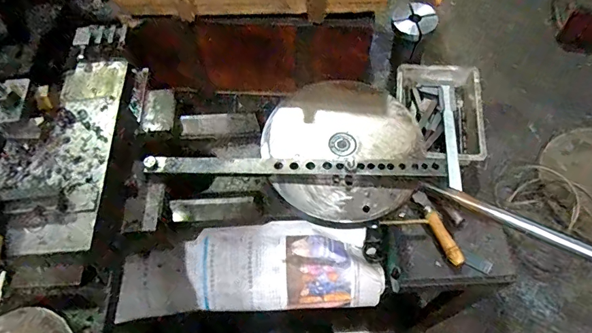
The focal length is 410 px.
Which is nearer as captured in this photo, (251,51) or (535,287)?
(251,51)

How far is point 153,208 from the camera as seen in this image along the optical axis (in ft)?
1.488

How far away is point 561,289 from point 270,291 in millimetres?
1110

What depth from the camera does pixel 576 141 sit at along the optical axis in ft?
4.446

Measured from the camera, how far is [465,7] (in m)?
1.843

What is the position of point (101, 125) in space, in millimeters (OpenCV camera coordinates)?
(-209, -44, 437)

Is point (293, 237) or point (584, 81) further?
point (584, 81)

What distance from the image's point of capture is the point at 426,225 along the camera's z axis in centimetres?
56.4

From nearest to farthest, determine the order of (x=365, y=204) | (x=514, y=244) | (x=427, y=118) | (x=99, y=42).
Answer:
(x=365, y=204)
(x=99, y=42)
(x=427, y=118)
(x=514, y=244)

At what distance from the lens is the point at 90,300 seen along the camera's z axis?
40.2 centimetres

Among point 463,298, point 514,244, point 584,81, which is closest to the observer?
point 463,298

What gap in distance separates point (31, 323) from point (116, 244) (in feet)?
0.328

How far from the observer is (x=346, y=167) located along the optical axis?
0.449 metres

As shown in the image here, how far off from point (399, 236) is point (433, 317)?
74.7cm

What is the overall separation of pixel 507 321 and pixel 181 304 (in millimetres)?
1043

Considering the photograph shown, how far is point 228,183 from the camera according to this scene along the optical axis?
50.6 cm

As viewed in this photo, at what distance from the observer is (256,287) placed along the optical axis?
528mm

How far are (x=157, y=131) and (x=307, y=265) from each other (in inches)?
9.91

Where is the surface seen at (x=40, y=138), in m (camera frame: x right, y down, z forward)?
(-0.264, -0.029, 0.422)

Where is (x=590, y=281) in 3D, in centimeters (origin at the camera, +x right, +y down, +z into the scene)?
(89.1, 34.9, 123.6)

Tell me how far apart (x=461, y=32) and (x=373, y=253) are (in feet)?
5.497

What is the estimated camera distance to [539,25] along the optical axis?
1.744 metres
